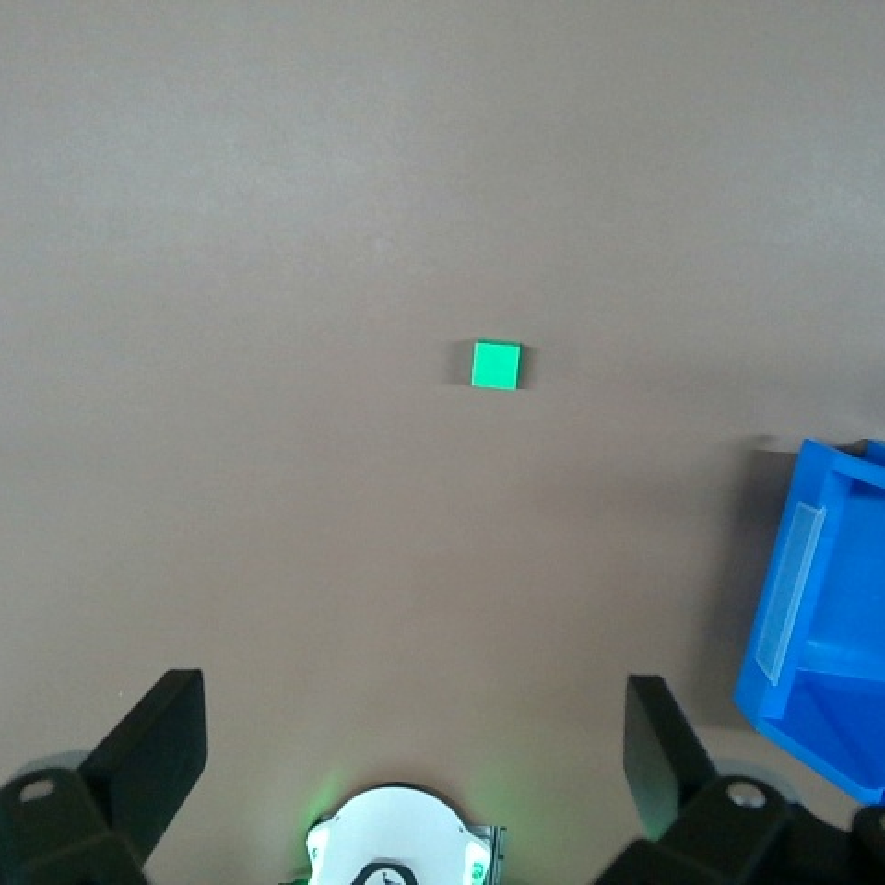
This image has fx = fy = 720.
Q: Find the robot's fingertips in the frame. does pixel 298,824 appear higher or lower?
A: In the frame, pixel 298,824 appears lower than the robot's fingertips.
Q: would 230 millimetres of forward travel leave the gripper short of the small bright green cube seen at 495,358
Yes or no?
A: Yes
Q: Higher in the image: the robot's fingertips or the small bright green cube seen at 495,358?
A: The small bright green cube seen at 495,358 is higher in the image.
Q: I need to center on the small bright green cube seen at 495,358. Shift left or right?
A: In this image, the small bright green cube seen at 495,358 sits on the gripper's right.
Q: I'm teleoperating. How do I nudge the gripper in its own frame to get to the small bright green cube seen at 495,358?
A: The fingertips will meet the small bright green cube seen at 495,358 after a gripper-frame move of 36 millimetres to the right, 99 millimetres up and 413 millimetres forward.
